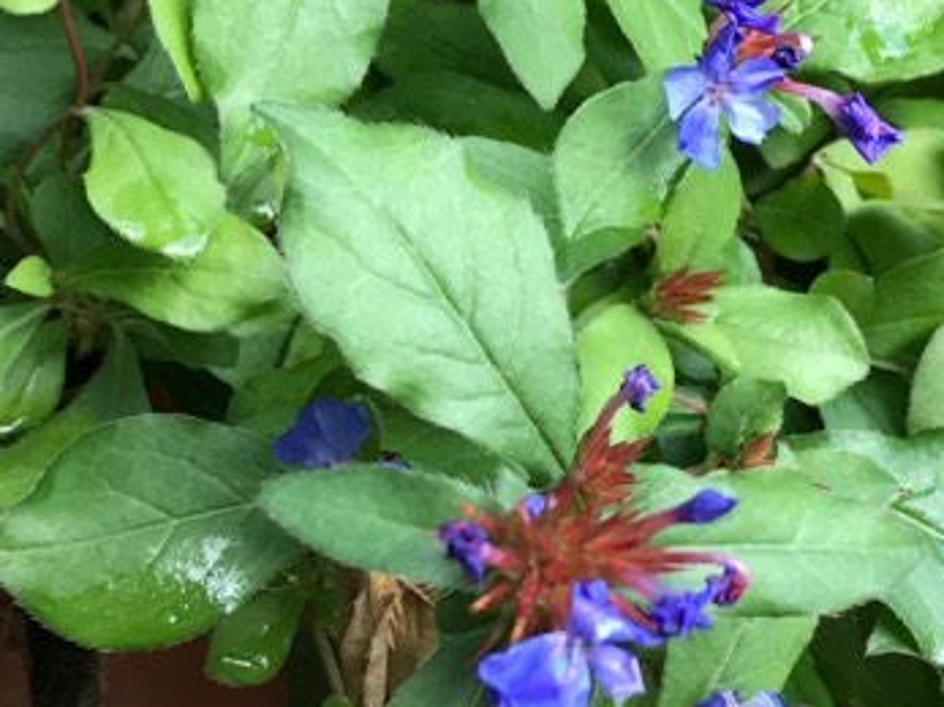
The Euclidean distance from the large green leaf at (431, 284) to the point at (863, 550) measures 3 inches.
In this image, the depth of the large green leaf at (431, 284) is roughly 17 inches.
Between the point at (25, 561) and the point at (550, 441), the distance is 3 inches.
Relative to the camera, the point at (863, 550) sits at a depth of 16 inches.
